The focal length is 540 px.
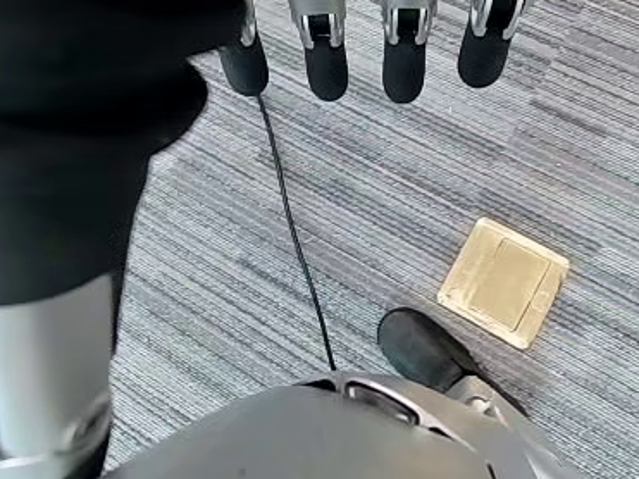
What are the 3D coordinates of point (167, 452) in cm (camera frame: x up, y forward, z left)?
(-4.1, 10.8, 2.9)

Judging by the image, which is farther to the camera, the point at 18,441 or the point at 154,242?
the point at 154,242

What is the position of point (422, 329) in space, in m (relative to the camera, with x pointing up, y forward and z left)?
(-0.091, 0.546, -0.105)

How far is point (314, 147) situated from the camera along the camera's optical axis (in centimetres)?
61.0

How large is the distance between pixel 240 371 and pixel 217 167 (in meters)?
0.224

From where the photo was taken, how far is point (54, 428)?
0.079 metres

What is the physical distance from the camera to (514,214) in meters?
0.562

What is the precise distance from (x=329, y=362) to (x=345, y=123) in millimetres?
264

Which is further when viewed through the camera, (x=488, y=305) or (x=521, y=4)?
(x=488, y=305)

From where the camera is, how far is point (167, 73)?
6.4cm

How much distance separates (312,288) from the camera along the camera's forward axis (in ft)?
1.927

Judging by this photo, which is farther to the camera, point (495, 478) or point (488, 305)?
point (488, 305)

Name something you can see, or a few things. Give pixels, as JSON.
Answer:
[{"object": "brass floor plate", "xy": [503, 281]}]

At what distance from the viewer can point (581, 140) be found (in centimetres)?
55.7

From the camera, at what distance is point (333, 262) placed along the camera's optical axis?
0.589 meters

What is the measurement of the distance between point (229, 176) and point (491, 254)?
29.8 centimetres

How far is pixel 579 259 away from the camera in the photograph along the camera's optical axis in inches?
21.38

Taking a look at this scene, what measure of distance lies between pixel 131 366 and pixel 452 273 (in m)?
0.360
